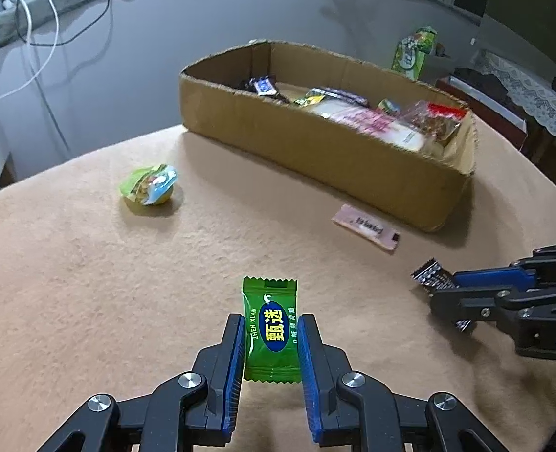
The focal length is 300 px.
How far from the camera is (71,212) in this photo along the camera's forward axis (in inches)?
7.85

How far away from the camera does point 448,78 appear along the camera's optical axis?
0.770m

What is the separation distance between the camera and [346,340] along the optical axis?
0.509 ft

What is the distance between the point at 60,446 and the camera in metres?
0.042

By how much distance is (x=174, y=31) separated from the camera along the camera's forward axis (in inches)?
20.23

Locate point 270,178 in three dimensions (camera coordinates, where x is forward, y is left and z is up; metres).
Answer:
(0.241, 0.006, 0.038)

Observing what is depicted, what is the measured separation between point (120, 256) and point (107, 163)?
113 mm

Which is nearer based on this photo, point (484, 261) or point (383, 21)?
point (484, 261)

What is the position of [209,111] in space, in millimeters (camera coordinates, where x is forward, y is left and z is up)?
(243, 59, 100)

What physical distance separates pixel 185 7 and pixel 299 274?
2.002ft

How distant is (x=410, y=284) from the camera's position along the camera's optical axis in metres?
0.183

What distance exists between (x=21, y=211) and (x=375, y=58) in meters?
0.937

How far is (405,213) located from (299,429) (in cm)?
16.5

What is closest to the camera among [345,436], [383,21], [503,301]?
[345,436]

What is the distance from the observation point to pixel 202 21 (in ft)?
1.722

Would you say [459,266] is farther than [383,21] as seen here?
No

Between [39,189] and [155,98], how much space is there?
47.2 cm

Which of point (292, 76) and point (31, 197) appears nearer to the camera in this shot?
point (31, 197)

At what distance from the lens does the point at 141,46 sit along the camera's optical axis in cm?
50.3

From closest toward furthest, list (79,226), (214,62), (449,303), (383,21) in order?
(449,303)
(79,226)
(214,62)
(383,21)

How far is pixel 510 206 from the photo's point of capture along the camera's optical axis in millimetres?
255

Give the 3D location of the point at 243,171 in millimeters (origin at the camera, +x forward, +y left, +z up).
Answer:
(244, 28, 44)

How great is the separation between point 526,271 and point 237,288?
6.94 inches
